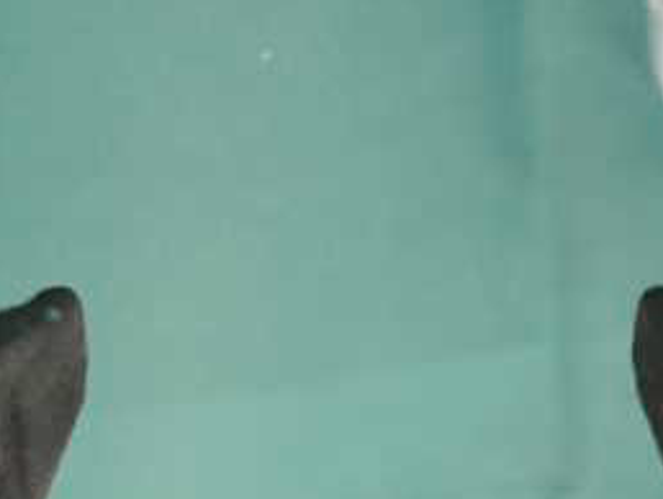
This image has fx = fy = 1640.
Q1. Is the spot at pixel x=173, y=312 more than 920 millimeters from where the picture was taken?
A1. Nope.

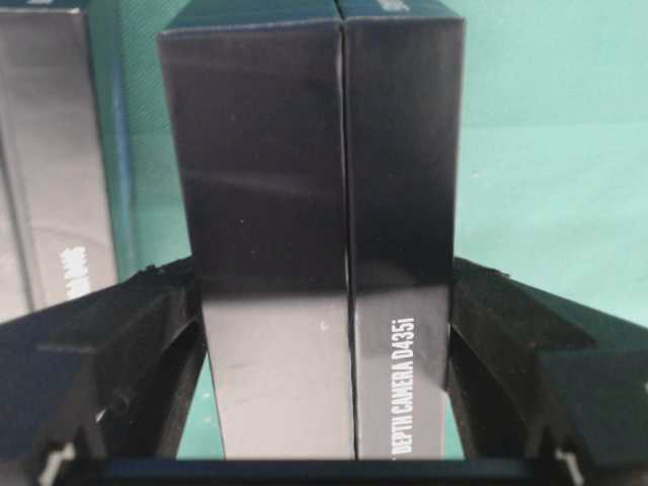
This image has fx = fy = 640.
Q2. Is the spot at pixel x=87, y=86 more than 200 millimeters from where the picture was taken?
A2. Nope.

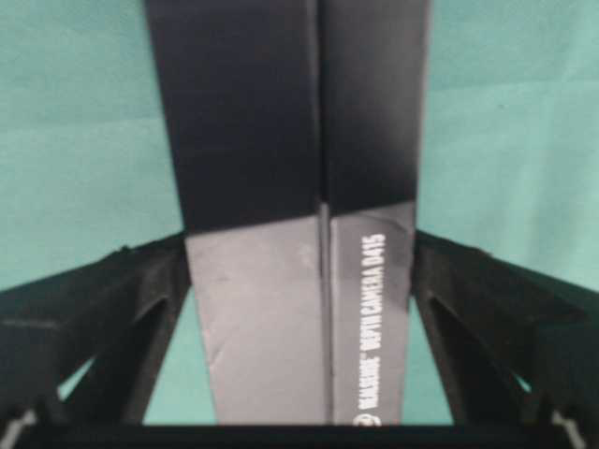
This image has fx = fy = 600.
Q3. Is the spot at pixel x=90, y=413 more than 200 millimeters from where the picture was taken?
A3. Nope.

